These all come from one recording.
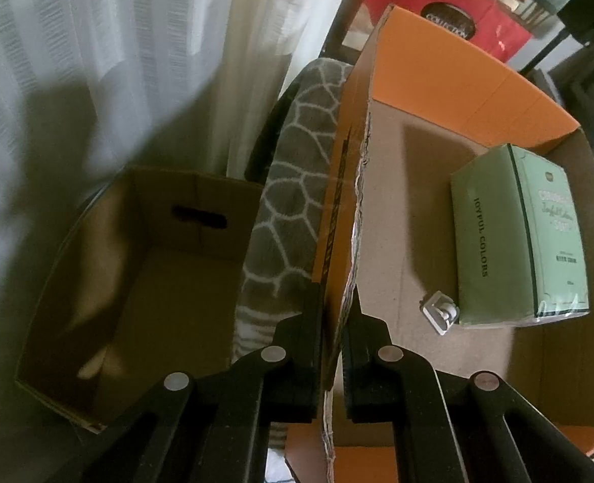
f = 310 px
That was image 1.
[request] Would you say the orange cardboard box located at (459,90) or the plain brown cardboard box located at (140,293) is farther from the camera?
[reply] the plain brown cardboard box
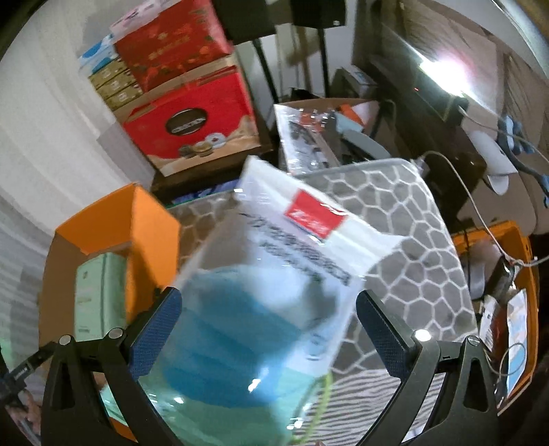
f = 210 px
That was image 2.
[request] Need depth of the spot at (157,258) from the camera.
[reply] 0.197 meters
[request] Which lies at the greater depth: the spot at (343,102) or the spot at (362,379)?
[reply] the spot at (343,102)
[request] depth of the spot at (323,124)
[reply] 0.542 meters
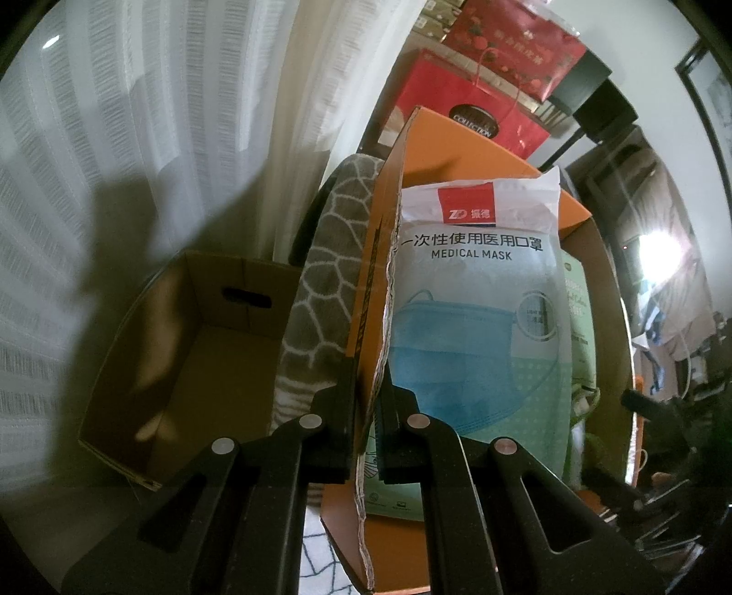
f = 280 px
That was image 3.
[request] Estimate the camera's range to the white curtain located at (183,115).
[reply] 0.177 meters
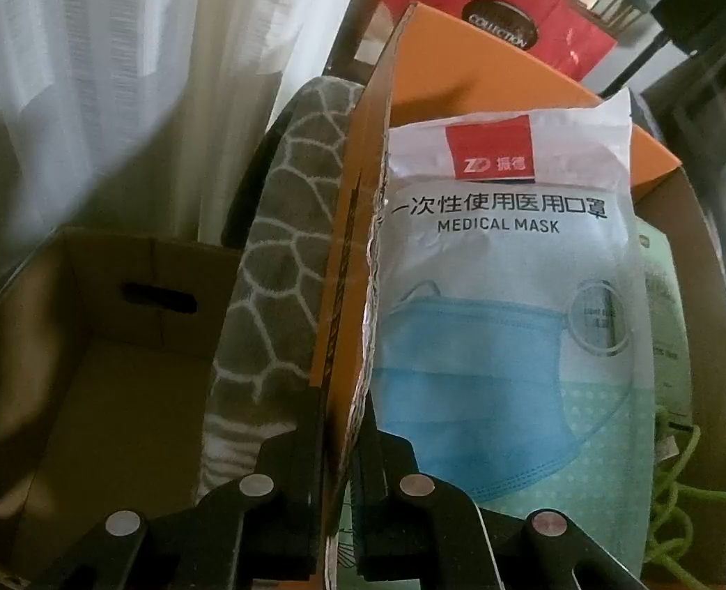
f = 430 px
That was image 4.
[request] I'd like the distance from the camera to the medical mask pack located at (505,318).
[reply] 0.174 meters
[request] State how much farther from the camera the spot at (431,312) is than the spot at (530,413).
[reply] 0.033 meters
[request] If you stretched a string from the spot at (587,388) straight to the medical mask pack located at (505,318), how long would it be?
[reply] 0.046 meters
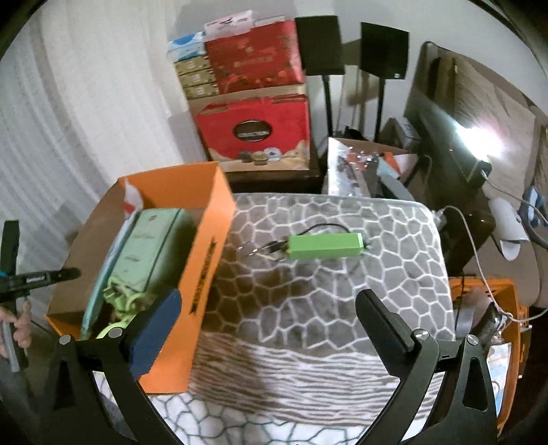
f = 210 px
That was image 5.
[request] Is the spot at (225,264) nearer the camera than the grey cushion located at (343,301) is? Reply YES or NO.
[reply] NO
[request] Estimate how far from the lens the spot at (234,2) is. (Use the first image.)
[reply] 0.216 meters
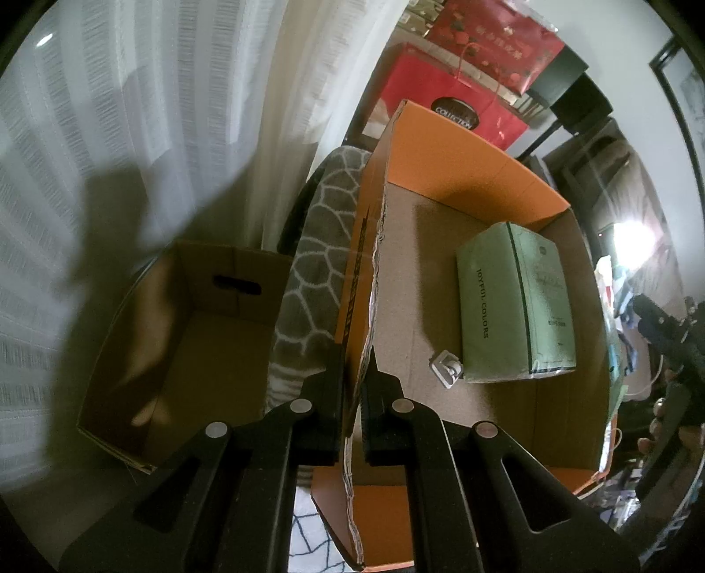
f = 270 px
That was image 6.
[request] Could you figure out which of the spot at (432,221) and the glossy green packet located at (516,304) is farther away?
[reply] the spot at (432,221)
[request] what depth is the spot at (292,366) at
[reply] 0.181 meters
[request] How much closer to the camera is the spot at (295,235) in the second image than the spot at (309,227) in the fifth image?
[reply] 0.137 meters
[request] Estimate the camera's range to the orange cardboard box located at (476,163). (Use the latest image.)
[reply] 0.226 meters
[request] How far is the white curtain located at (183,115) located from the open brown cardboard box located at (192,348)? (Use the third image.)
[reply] 0.376 meters
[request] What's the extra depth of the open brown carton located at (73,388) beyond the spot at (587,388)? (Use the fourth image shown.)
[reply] 0.240 meters
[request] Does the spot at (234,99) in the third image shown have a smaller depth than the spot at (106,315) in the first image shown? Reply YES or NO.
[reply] YES
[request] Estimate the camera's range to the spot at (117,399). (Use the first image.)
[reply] 0.374 meters
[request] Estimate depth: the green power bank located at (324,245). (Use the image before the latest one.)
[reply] 0.260 meters
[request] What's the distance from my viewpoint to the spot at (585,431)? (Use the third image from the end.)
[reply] 0.147 meters
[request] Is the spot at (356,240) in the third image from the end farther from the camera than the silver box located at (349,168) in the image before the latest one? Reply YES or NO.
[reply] NO
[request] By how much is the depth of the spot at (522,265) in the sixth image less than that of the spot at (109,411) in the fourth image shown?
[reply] 0.225 meters
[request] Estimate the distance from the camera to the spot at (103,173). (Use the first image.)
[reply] 0.306 meters
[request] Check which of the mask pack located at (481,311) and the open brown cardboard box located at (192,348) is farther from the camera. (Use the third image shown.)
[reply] the open brown cardboard box
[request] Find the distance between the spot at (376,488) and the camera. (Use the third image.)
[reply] 0.140 meters
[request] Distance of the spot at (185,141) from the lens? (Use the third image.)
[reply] 0.207 meters
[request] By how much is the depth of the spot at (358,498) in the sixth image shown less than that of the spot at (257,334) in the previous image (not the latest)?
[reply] 0.088 meters
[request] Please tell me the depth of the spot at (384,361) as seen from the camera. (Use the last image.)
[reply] 0.195 meters
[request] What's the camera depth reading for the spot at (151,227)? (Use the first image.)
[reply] 0.440 meters
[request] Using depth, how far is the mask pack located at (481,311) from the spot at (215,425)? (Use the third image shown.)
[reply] 0.430 meters
